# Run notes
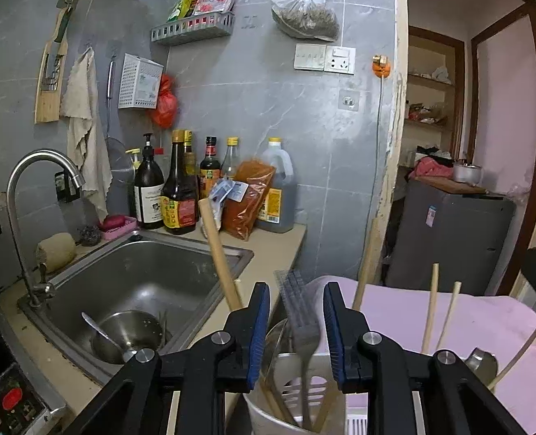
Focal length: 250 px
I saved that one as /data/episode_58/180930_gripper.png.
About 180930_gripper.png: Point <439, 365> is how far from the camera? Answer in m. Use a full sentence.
Relative to the camera, point <439, 365> sits at a depth of 0.053 m.
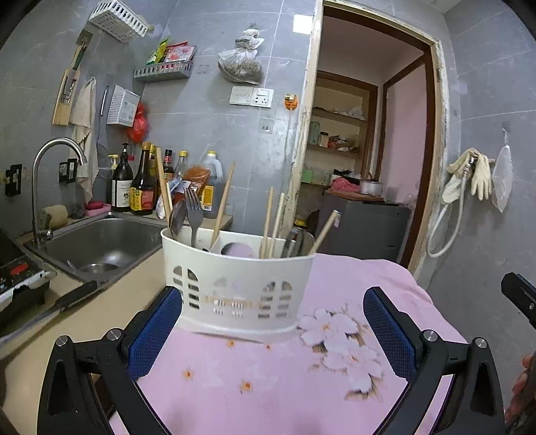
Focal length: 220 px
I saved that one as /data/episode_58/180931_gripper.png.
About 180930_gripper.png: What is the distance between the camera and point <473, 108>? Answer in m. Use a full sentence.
The photo places point <473, 108> at a depth of 1.240 m.
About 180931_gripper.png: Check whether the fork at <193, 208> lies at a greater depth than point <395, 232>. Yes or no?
No.
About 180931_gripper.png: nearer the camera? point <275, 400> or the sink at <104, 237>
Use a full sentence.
Between point <275, 400> and the sink at <104, 237>, the one closer to the camera is point <275, 400>.
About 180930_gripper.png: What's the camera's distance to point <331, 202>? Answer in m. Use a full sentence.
The distance between the lens and point <331, 202> is 0.709 m.
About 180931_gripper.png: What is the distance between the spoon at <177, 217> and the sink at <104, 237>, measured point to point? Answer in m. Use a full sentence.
The distance of the spoon at <177, 217> from the sink at <104, 237> is about 0.563 m.
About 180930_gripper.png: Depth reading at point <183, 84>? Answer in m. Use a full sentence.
The camera is separated from point <183, 84> by 0.719 m.
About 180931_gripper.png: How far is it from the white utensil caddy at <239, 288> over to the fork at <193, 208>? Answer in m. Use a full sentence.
The white utensil caddy at <239, 288> and the fork at <193, 208> are 0.123 m apart.
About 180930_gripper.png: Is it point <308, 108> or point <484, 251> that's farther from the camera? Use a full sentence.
Of point <308, 108> and point <484, 251>, the more distant from the viewpoint is point <484, 251>.
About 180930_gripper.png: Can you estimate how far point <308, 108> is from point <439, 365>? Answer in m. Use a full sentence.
The direct distance between point <439, 365> and point <308, 108> works out to 0.690 m.
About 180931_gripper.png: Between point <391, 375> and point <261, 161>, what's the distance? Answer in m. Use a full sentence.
The real-world distance between point <391, 375> and point <261, 161> is approximately 0.786 m.
